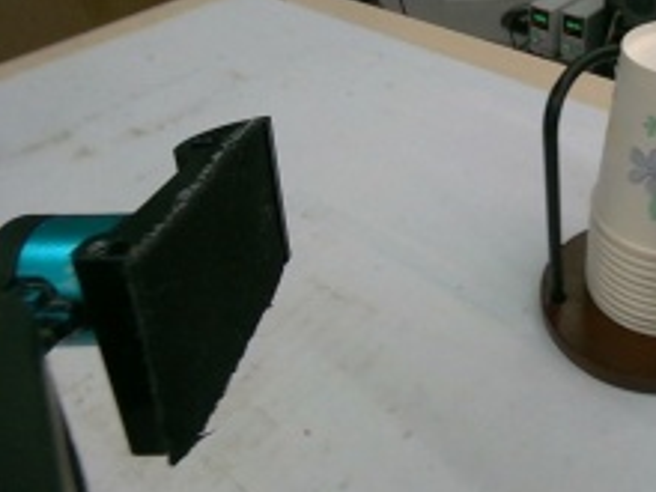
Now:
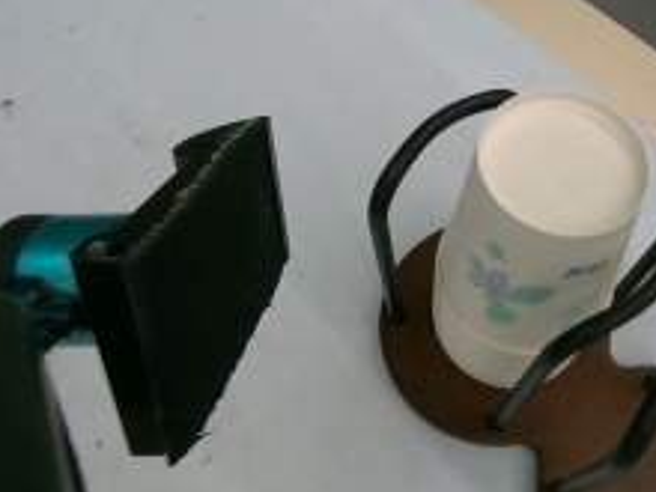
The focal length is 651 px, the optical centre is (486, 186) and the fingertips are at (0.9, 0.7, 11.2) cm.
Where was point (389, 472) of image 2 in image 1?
[580, 428]
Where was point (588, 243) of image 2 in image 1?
out of view
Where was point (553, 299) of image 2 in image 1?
out of view
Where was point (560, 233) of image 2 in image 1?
out of view
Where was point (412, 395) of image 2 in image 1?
[587, 356]
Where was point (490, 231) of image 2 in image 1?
[645, 107]
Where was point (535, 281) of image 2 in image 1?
out of view
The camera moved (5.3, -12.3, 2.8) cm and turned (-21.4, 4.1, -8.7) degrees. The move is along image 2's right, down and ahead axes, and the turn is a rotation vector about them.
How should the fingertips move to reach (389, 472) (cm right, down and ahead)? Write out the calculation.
Same point in image 1: (580, 428)
Lens distortion: small
Corrected for the turn = (580, 428) rotated by (21.4, -4.1, 8.7) degrees = (511, 182)
Disparity in y = 182 - 472 = -290 px
Pixels from centre = 182 - 186 = -4 px
Depth = (focal length * move down - pixels from centre * move ahead) / disparity = (651 * (-12.3) - (-4) * 2.8) / (-290) = (-8007.3 - (-11.2)) / (-290) = -7996.1 / (-290) = 27.6 cm
Right of the camera = (x - centre x) * depth / focal length = (389 - 486) * 27.6 / 651 = -4.1 cm
Down from the camera = (y - centre y) * depth / focal length = (472 - 186) * 27.6 / 651 = 12.1 cm
From the fingertips = (right, down, depth) - fingertips = (-4.1, 12.1, 27.6) - (0.9, 0.7, 11.2) = (-5.0, 11.4, 16.4) cm
Between the fingers? no
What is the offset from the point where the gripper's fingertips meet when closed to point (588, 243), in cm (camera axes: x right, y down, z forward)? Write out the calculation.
Same point in image 1: out of view, so can't triangulate
Depth ~ 18.4 cm
Right of the camera = (x - centre x) * depth / focal length = (588 - 486) * 18.4 / 651 = 2.9 cm
Down from the camera = (y - centre y) * depth / focal length = (243 - 186) * 18.4 / 651 = 1.6 cm
From the fingertips = (right, down, depth) - fingertips = (2.9, 1.6, 18.4) - (0.9, 0.7, 11.2) = (2.0, 0.9, 7.2) cm
Between the fingers? no
